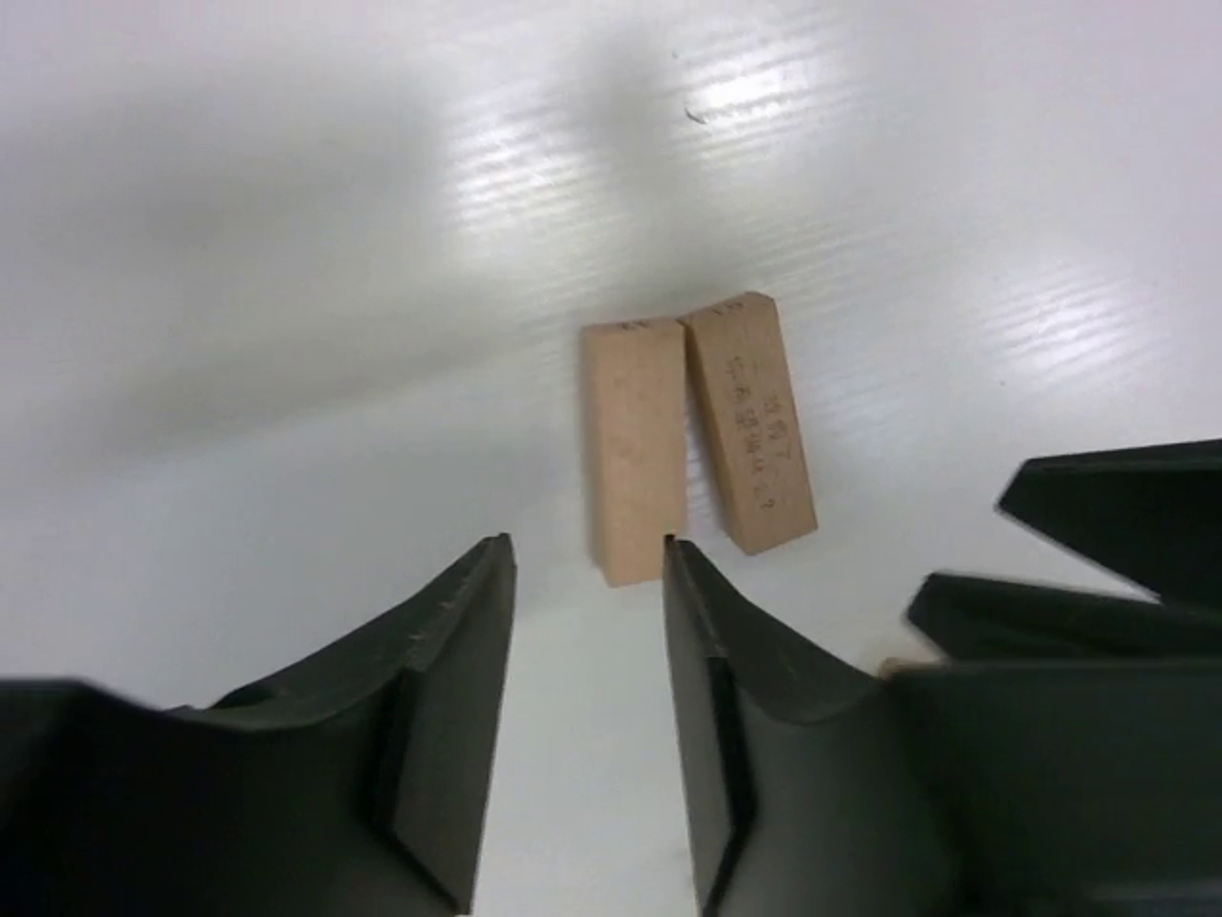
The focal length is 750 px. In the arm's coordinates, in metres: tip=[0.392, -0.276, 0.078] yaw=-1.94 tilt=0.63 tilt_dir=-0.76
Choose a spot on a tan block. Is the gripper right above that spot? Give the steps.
Tan block: pixel (736, 348)
Going straight down, the gripper lands at: (528, 458)
Offset right in the image ≈ 0.056 m
Offset up in the image ≈ 0.030 m
Image right, in the arm's axes = (cos(yaw), sin(yaw)) = (cos(-1.94), sin(-1.94)) = (-0.361, -0.933)
Image up, in the arm's axes = (-sin(yaw), cos(yaw)) = (0.933, -0.361)
Move = offset right * image right + offset up * image up = 0.056 * (-0.361, -0.933) + 0.030 * (0.933, -0.361) = (0.008, -0.063) m
New position = tip + move = (0.392, -0.276) + (0.008, -0.063) = (0.400, -0.339) m
Distance to move = sqrt(0.008^2 + (-0.063)^2) = 0.064 m
Lined up (within 0.02 m)? 0.064 >= 0.02, so no
